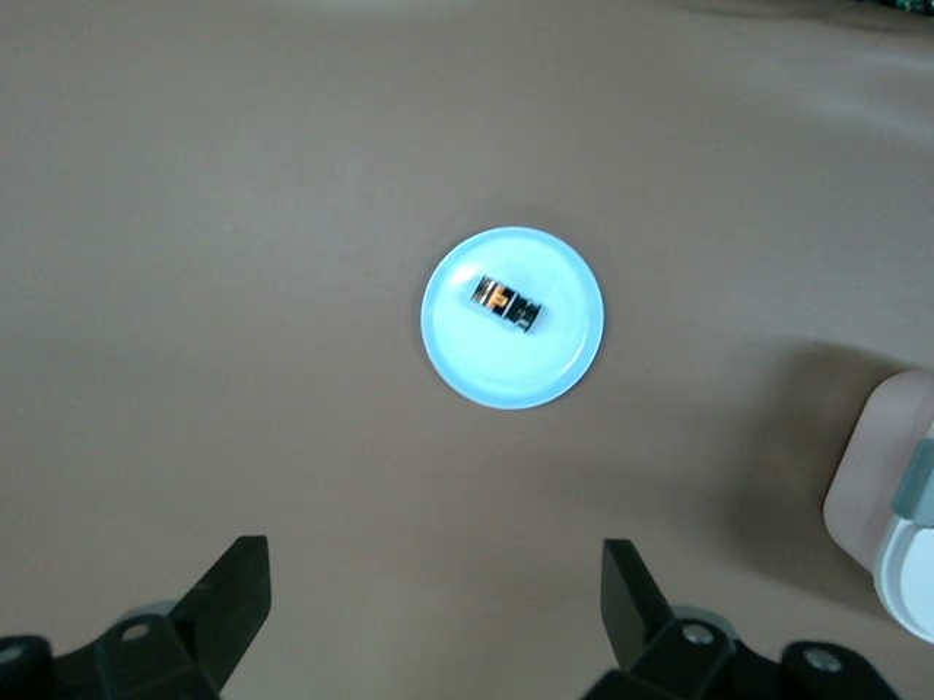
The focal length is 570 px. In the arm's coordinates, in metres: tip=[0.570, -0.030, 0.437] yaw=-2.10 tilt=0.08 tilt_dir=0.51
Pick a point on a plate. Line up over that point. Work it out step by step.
Plate: at (511, 374)
Going straight down, the gripper lands at: (491, 395)
Offset right in the picture ≈ 0.020 m
Offset up in the picture ≈ 0.022 m
Picture right, in the arm's axes = (cos(yaw), sin(yaw)) = (cos(-2.10), sin(-2.10)) = (-0.505, -0.863)
Picture up, in the arm's axes = (-sin(yaw), cos(yaw)) = (0.863, -0.505)
Move = offset right × picture right + offset up × picture up = 0.020 × (-0.505, -0.863) + 0.022 × (0.863, -0.505) = (0.009, -0.028) m
New position = tip + move = (0.570, -0.030) + (0.009, -0.028) = (0.579, -0.058) m
Length of the move = √(0.009² + (-0.028)²) = 0.029 m
Lined up to begin with (within 0.02 m)? 0.029 ≥ 0.02, so no
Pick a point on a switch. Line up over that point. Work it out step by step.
Switch: at (508, 302)
Going straight down, the gripper lands at: (491, 395)
Offset right in the picture ≈ 0.019 m
Offset up in the picture ≈ 0.096 m
Picture right, in the arm's axes = (cos(yaw), sin(yaw)) = (cos(-2.10), sin(-2.10)) = (-0.505, -0.863)
Picture up, in the arm's axes = (-sin(yaw), cos(yaw)) = (0.863, -0.505)
Move = offset right × picture right + offset up × picture up = 0.019 × (-0.505, -0.863) + 0.096 × (0.863, -0.505) = (0.073, -0.065) m
New position = tip + move = (0.570, -0.030) + (0.073, -0.065) = (0.643, -0.095) m
Length of the move = √(0.073² + (-0.065)²) = 0.098 m
Lined up to begin with (within 0.02 m)? 0.098 ≥ 0.02, so no
